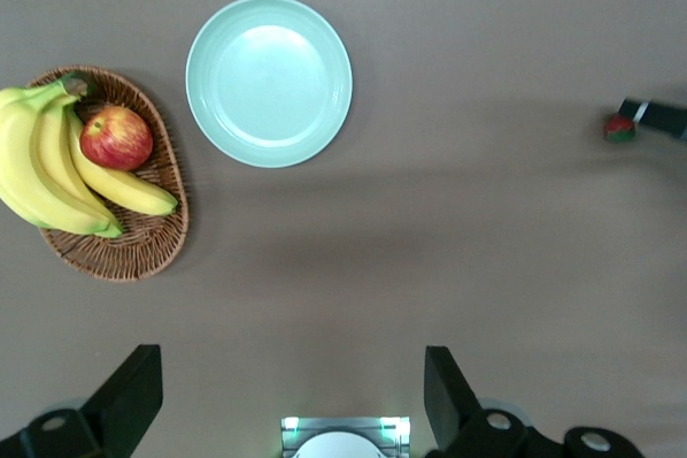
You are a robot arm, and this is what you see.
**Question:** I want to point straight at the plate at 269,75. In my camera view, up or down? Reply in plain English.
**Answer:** To point straight at the plate at 269,75, the robot's hand shifts in its camera picture up.

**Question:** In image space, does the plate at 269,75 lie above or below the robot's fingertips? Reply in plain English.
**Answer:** In the shot, the plate at 269,75 is above the robot's fingertips.

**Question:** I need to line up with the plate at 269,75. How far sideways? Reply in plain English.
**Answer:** The lateral move that lines the hand up with the plate at 269,75 is 5.6 centimeters to the left.

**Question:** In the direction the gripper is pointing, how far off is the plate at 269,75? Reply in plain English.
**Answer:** For the fingertips to be even with the plate at 269,75, the arm must advance 39.3 centimeters.

